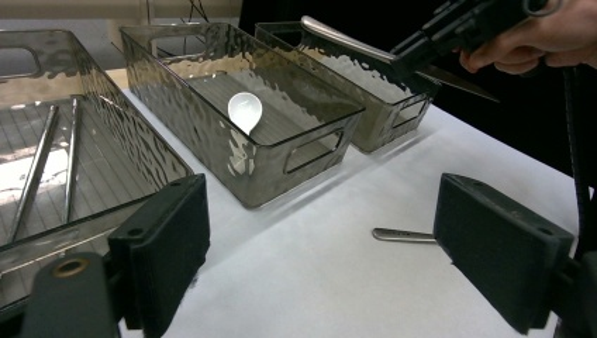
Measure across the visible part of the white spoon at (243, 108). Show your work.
Real size ≈ 4.6 cm
Endpoints: (230, 98), (258, 120)
Size in the image = √((258 − 230)² + (120 − 98)²) = 36 px
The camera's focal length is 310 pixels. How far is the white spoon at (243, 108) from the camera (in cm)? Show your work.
Distance = focal length × real size ÷ size in the image = 310 × 4.6 ÷ 36 = 39.6 cm
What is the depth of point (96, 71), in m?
0.282
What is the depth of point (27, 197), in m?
0.240
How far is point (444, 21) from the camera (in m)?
0.304
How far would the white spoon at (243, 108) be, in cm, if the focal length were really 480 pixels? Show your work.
Distance = focal length × real size ÷ size in the image = 480 × 4.6 ÷ 36 = 61.3 cm
